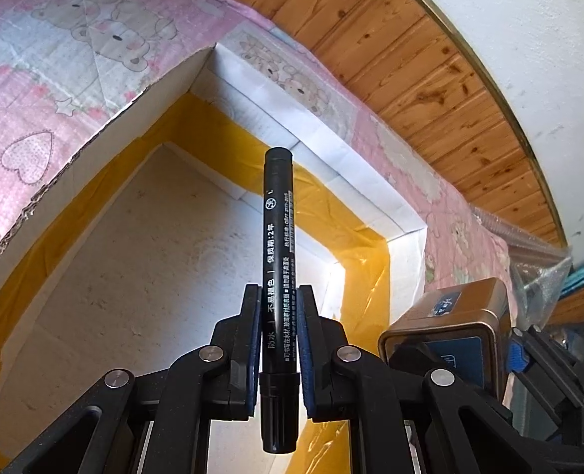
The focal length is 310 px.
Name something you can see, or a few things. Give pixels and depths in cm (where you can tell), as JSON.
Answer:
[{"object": "tin", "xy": [449, 333]}, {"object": "wooden wall panel", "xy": [380, 23], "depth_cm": 41.6}, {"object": "black marker pen", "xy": [277, 233], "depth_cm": 12.5}, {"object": "open white box", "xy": [200, 68]}]

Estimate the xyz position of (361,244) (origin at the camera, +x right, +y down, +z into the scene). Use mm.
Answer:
(66, 7, 287)

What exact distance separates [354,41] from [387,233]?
1.287 ft

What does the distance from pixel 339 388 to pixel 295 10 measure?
552mm

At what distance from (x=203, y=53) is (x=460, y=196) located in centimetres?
73.8

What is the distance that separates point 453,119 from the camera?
546 millimetres

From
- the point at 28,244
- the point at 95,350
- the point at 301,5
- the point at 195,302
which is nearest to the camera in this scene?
the point at 28,244

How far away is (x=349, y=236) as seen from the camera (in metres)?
0.282

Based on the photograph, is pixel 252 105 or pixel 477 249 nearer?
pixel 252 105

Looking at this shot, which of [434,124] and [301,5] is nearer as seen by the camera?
[301,5]

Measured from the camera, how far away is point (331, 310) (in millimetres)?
295

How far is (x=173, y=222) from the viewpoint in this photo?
238 millimetres

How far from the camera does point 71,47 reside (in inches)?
8.52

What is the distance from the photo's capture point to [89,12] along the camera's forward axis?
23.7 cm

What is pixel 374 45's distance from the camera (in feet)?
1.491

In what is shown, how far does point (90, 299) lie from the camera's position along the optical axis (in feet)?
0.587

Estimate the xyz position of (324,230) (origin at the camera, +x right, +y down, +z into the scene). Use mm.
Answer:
(31, -6, 288)

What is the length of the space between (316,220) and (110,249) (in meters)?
0.178
